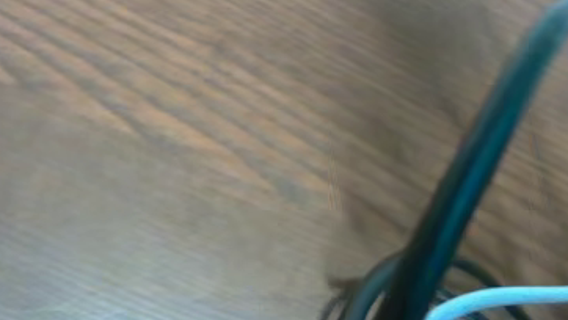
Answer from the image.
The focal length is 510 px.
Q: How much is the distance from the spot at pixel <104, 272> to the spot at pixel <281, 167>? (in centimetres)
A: about 11.7 cm
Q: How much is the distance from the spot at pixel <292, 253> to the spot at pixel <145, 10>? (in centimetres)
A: about 17.4 cm
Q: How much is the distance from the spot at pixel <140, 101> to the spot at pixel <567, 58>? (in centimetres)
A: about 28.9 cm
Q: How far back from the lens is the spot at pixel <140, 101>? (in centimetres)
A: about 31.4 cm
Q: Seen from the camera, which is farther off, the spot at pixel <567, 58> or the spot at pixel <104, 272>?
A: the spot at pixel <567, 58>
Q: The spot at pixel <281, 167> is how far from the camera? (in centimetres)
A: about 31.3 cm
